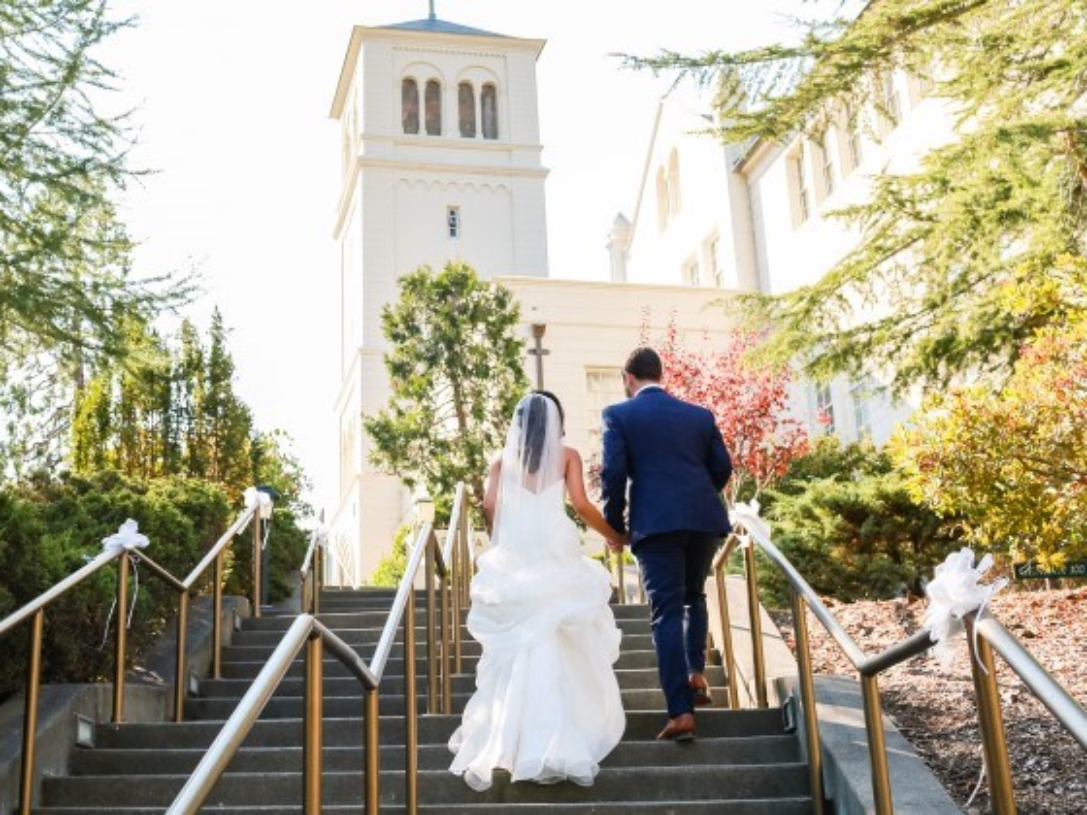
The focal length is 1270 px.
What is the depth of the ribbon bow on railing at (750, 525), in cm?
641.4
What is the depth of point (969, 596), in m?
3.440
